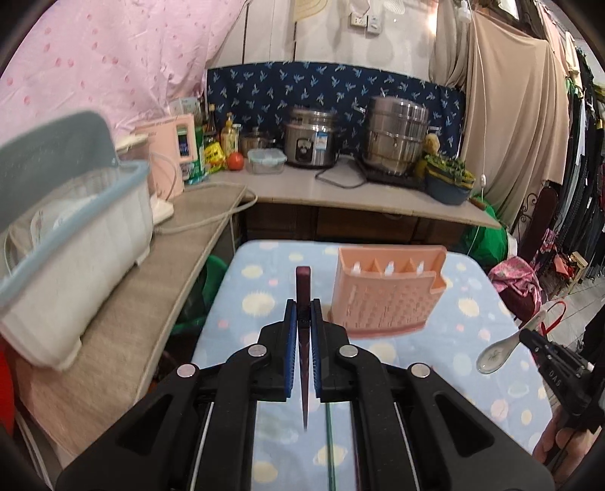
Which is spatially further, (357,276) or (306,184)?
(306,184)

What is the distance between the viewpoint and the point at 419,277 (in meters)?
0.288

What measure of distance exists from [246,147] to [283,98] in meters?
0.338

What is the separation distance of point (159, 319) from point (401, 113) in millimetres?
971

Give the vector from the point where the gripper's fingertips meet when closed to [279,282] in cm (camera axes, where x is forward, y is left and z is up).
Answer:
(34.1, 4.8, -4.2)

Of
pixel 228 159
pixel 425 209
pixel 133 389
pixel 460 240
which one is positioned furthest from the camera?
pixel 460 240

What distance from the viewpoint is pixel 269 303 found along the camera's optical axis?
1.393 ft

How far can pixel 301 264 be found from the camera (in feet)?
1.723

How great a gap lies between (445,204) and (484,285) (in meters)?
0.466

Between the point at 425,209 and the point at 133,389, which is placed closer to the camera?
the point at 133,389

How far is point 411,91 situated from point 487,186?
2.484 ft

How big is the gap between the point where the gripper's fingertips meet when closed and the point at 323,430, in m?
0.240

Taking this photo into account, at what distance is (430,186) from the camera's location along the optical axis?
86.1 cm

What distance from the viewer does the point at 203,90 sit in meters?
0.984

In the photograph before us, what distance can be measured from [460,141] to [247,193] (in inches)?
46.06

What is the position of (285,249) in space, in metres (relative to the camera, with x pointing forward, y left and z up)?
(0.568, 0.044, -0.010)

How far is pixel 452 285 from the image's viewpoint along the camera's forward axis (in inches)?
18.78

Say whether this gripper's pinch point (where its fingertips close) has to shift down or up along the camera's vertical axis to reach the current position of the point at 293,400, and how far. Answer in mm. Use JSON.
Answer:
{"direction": "down", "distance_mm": 184}

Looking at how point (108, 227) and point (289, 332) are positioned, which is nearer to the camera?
point (289, 332)

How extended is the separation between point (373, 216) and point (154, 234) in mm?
735

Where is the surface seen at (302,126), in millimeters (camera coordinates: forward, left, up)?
(875, 4, 488)

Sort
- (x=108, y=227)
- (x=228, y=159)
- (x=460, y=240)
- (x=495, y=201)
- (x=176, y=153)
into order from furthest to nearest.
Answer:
(x=495, y=201), (x=460, y=240), (x=228, y=159), (x=176, y=153), (x=108, y=227)

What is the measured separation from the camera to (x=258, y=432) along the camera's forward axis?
22.9 centimetres

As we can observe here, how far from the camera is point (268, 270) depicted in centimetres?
50.3

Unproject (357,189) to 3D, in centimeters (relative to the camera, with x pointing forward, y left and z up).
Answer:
(84.1, -20.2, 21.0)

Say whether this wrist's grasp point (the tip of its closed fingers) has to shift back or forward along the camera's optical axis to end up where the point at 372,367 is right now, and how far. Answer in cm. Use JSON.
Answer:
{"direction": "back", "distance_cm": 6.7}

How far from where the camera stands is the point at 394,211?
742 millimetres
